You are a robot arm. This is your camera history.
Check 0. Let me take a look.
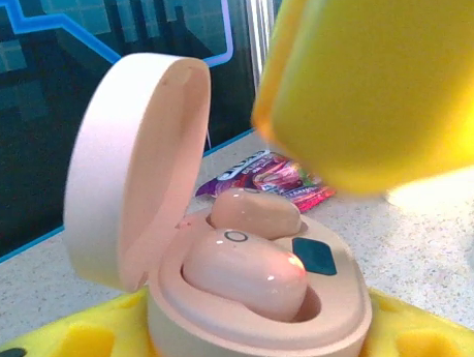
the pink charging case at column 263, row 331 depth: 5.5 centimeters
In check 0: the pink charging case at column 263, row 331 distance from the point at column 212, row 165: 62.5 centimeters
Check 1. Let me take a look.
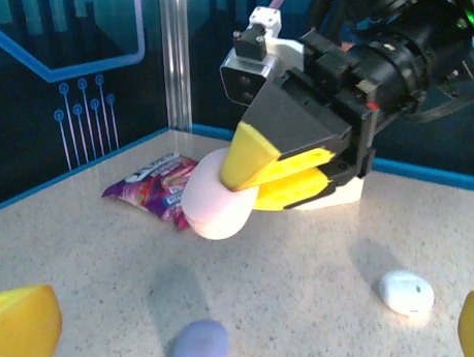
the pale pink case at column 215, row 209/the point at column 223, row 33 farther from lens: the point at column 223, row 33
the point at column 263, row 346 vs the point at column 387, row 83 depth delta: 9.1 centimeters
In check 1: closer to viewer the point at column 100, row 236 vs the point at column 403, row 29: the point at column 403, row 29
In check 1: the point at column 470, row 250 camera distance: 45.2 centimeters
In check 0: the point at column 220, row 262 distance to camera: 6.4 centimeters
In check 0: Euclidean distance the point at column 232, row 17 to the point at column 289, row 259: 75.4 centimeters
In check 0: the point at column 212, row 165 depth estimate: 67.7 centimeters
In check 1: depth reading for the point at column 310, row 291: 40.1 centimeters
